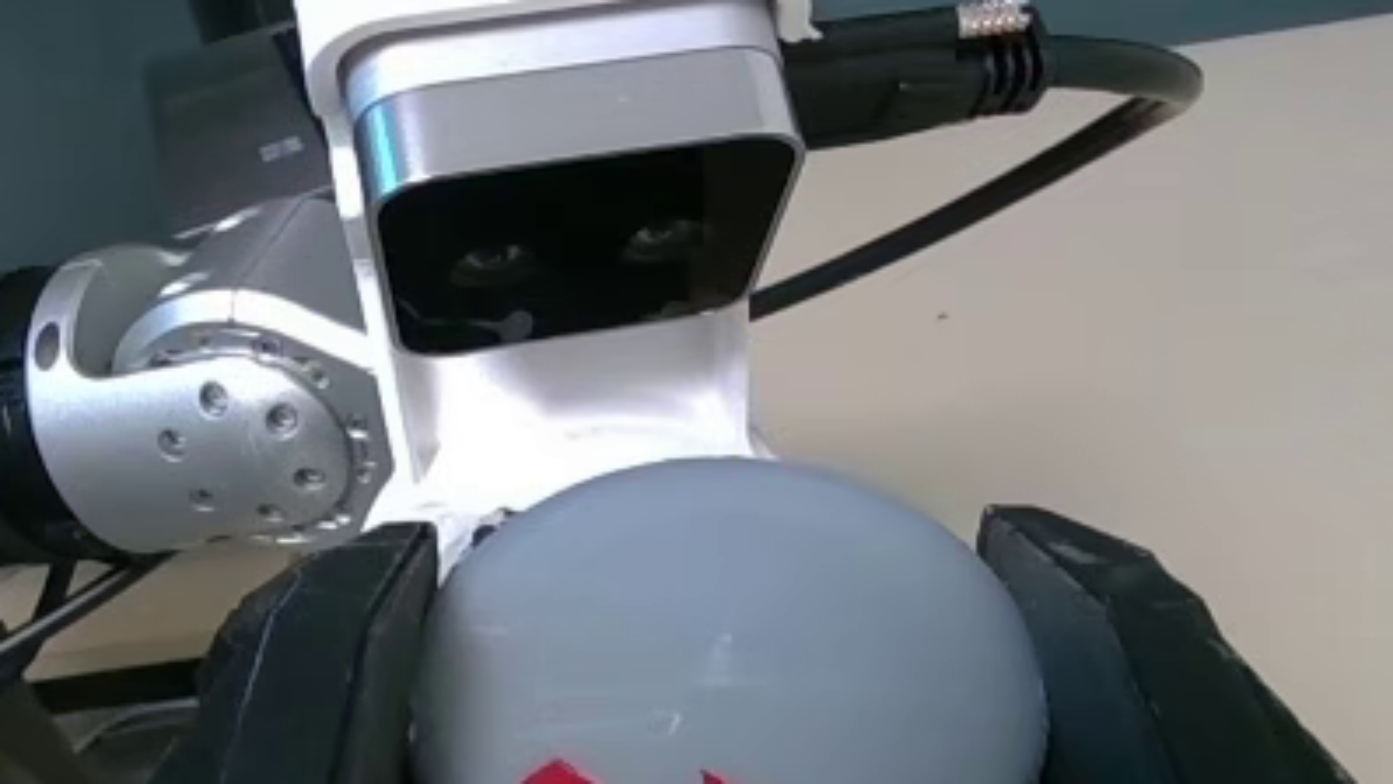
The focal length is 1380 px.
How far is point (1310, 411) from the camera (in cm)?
45.5
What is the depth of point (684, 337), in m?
0.186
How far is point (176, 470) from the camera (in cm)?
24.2
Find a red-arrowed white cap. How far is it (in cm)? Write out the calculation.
Location: (733, 712)
Edge pixels: (418, 733), (1044, 733)
Span in the image = 1044 − 418 = 626 px
True span ≈ 4.7 cm
Depth = focal length × true span ÷ span in the image = 1380 × 4.7 ÷ 626 = 10.4 cm
